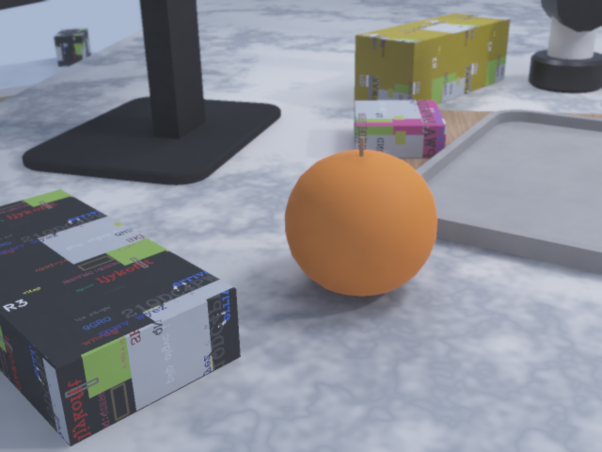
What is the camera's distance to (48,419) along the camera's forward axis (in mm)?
291

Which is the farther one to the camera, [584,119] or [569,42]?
[569,42]

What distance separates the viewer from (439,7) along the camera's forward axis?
1.443 metres

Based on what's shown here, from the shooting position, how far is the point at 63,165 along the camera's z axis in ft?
1.852

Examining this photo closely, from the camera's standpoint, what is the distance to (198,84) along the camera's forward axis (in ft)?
2.100

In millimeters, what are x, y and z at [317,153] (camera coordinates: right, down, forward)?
(14, -63, 607)

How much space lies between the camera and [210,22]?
131.0 centimetres

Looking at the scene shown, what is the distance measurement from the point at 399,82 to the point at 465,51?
10.1 centimetres

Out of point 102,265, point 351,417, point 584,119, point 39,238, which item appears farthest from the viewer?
point 584,119

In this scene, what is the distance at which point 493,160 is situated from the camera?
56.9 cm

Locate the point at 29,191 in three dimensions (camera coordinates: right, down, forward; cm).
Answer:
(-20.8, -2.6, 53.6)

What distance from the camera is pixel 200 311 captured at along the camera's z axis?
0.306 m

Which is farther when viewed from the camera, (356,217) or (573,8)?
(573,8)

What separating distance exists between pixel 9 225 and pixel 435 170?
1.006 feet

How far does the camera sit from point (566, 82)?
0.771 metres

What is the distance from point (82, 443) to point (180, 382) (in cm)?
4.8

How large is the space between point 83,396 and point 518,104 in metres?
0.593

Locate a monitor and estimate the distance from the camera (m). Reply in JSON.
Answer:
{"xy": [176, 114], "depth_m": 0.608}
